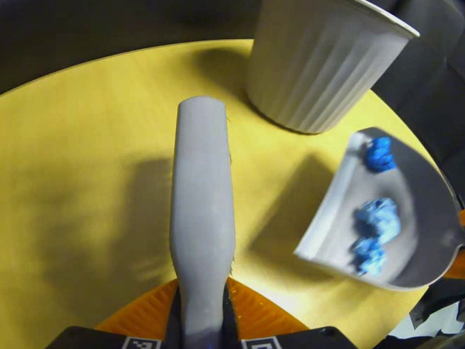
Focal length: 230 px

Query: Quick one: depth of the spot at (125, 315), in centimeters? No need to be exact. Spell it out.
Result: nine centimetres
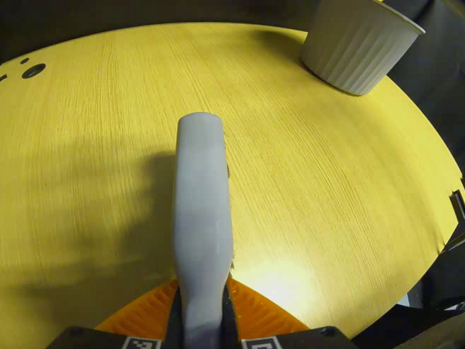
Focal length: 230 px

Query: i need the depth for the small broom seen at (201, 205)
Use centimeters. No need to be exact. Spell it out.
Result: eleven centimetres
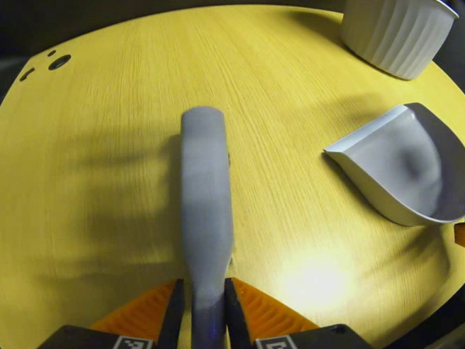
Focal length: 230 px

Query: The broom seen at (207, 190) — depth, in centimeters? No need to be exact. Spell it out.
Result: fourteen centimetres
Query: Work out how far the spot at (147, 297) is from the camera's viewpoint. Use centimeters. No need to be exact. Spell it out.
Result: eleven centimetres
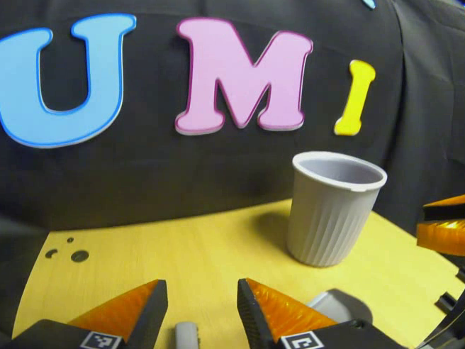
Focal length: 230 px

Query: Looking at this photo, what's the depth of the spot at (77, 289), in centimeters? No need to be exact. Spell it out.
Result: thirty-six centimetres
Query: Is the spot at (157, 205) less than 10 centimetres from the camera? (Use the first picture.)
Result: no
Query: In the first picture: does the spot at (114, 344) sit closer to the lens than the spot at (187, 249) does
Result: yes
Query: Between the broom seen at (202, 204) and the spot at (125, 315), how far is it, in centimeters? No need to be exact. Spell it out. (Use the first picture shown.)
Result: eight centimetres
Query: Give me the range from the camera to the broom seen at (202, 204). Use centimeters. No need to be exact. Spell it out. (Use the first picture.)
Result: twelve centimetres
